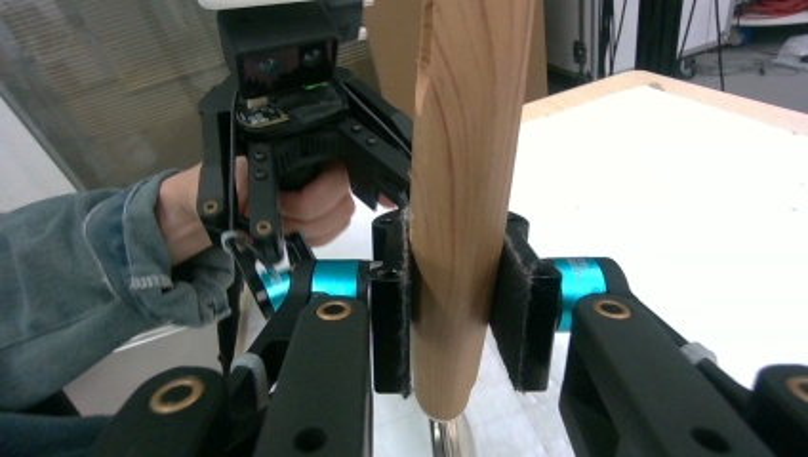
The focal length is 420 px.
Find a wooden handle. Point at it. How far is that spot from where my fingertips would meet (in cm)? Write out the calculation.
Where the fingertips would meet: pixel (437, 251), depth: about 11.2 cm
Wooden handle: pixel (465, 181), depth: about 7.9 cm
Ahead = object depth - fingertip depth = 7.9 - 11.2 = -3.3 cm
Right of the fingertips: about 0.3 cm
Down from the fingertips: about -1.5 cm
Straight-line distance = sqrt(ahead^2 + right^2 + down^2) = sqrt((-3.3)^2 + 0.3^2 + (-1.5)^2) = 3.6 cm
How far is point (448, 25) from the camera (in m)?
0.067
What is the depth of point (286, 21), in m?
0.173
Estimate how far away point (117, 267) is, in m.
0.285
